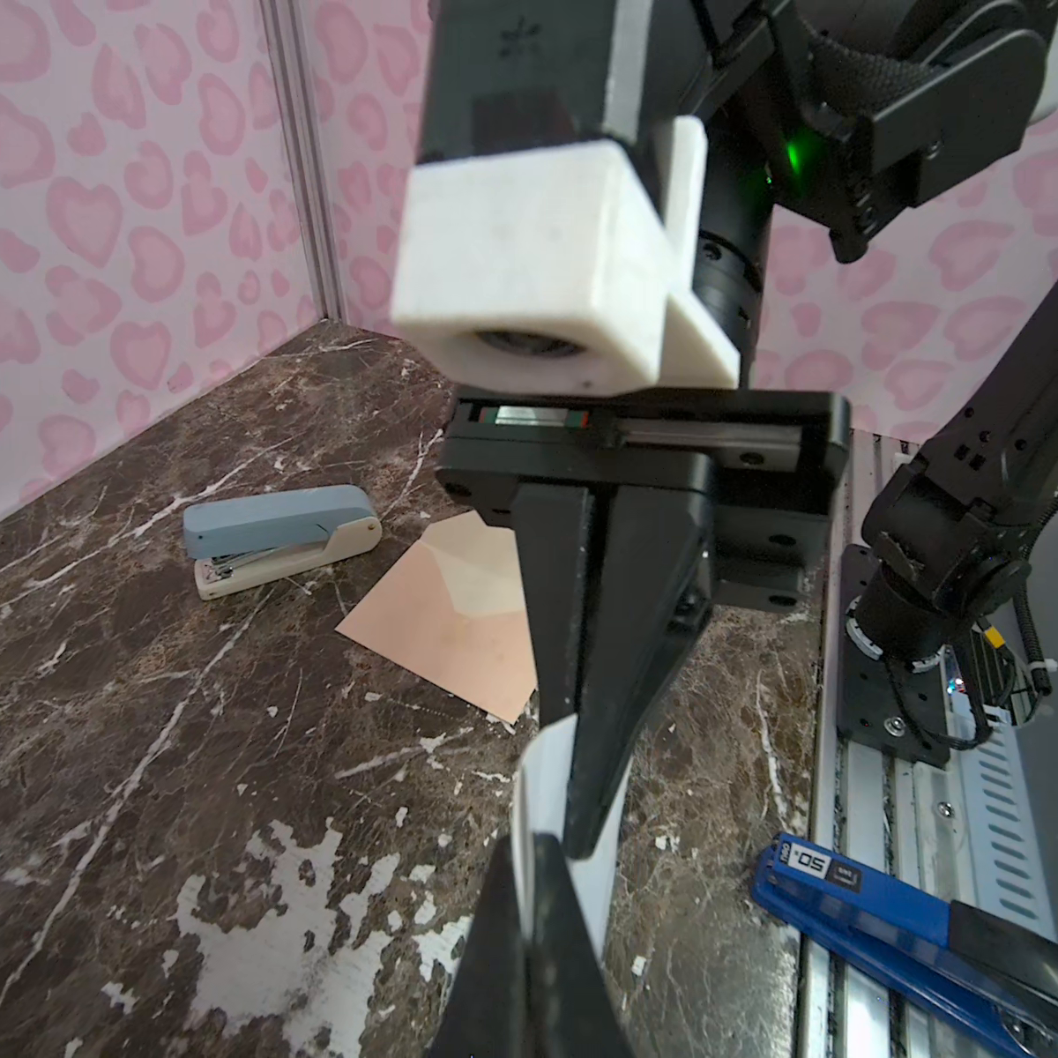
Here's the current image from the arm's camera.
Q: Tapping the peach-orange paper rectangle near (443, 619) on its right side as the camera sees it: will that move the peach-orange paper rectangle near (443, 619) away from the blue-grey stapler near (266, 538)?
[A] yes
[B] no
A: [B] no
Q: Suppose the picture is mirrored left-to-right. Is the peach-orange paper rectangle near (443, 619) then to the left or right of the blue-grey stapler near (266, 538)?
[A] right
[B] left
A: [B] left
